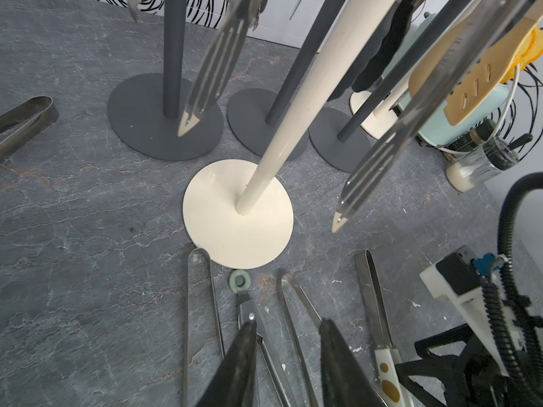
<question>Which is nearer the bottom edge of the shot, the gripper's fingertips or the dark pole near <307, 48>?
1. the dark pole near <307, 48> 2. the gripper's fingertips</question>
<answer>2. the gripper's fingertips</answer>
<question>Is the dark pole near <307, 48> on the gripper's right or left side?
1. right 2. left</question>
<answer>1. right</answer>
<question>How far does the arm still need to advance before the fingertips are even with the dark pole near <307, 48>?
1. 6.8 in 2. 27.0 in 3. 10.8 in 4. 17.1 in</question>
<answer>3. 10.8 in</answer>
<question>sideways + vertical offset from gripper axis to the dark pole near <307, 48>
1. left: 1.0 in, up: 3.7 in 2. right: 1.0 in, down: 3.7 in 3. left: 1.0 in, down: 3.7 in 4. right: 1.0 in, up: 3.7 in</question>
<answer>4. right: 1.0 in, up: 3.7 in</answer>
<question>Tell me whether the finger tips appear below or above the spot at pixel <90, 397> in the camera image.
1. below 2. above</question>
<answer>2. above</answer>
